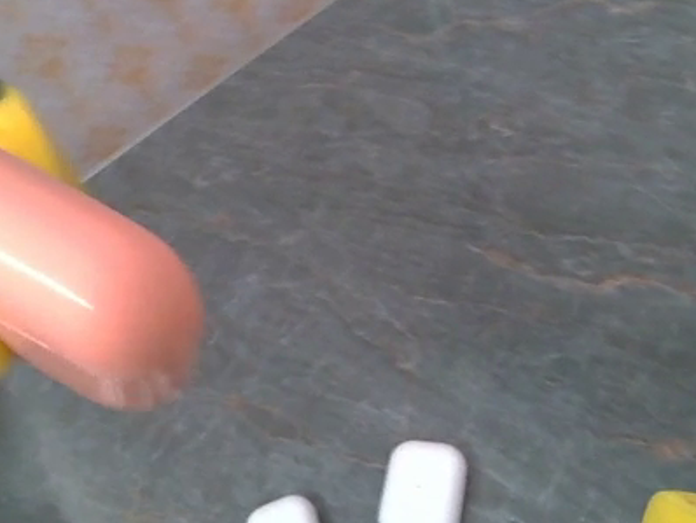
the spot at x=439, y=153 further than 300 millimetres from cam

Yes.

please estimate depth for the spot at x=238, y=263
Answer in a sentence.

Along the camera's viewing axis, the spot at x=238, y=263 is 552 millimetres out.

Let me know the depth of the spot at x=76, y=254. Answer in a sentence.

The range from the camera to the spot at x=76, y=254 is 92 millimetres.

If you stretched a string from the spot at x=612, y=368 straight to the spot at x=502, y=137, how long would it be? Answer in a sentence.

The distance separating the spot at x=612, y=368 and the spot at x=502, y=137 is roughly 217 millimetres.

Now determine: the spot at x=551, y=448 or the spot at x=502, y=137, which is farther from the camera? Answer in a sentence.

From the camera's viewpoint, the farther of the spot at x=551, y=448 and the spot at x=502, y=137 is the spot at x=502, y=137.

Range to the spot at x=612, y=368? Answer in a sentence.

The distance between the lens and the spot at x=612, y=368 is 416 millimetres.

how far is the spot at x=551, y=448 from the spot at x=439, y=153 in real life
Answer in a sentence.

A string stretched from the spot at x=439, y=153 to the spot at x=551, y=448 would measure 260 millimetres.

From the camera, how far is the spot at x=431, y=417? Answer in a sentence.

The photo places the spot at x=431, y=417 at a depth of 427 millimetres.

